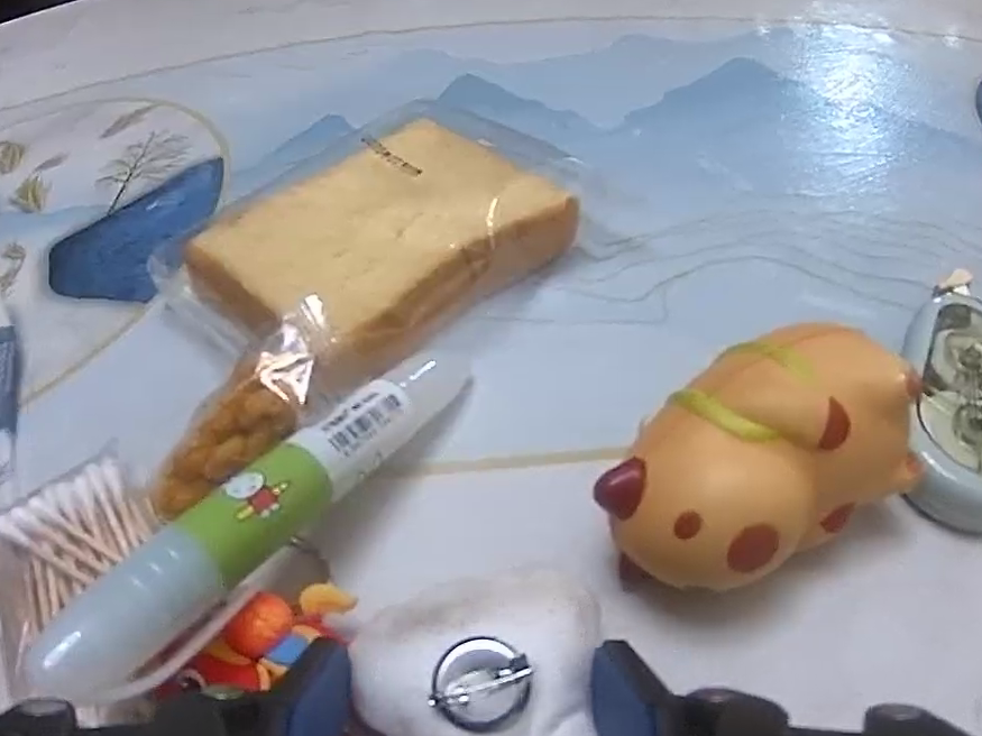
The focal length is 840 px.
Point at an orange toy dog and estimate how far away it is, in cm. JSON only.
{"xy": [764, 460], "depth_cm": 16.4}
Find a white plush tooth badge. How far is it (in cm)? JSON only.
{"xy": [495, 684], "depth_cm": 14.2}
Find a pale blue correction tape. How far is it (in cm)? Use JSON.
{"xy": [978, 404], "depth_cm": 20.2}
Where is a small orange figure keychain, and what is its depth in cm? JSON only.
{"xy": [259, 651], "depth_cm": 16.8}
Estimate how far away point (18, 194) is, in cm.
33.2
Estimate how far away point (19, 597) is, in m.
0.177
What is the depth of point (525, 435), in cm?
22.3
